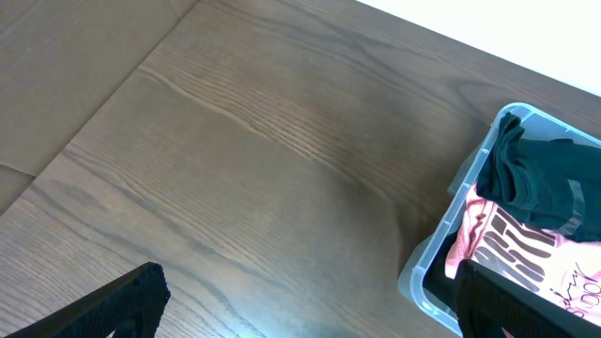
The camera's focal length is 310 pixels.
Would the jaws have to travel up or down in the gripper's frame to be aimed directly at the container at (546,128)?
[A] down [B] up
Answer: A
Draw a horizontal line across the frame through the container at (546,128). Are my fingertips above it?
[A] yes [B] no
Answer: B
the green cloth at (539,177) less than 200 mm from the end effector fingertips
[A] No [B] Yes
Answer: A
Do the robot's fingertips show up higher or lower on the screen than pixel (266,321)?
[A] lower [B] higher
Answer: B
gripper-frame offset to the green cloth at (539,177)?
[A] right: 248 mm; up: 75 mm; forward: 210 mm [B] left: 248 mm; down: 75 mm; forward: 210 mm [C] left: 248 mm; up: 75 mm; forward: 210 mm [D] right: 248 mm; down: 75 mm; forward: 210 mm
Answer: D
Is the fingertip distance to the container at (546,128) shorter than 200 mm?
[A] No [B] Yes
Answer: A
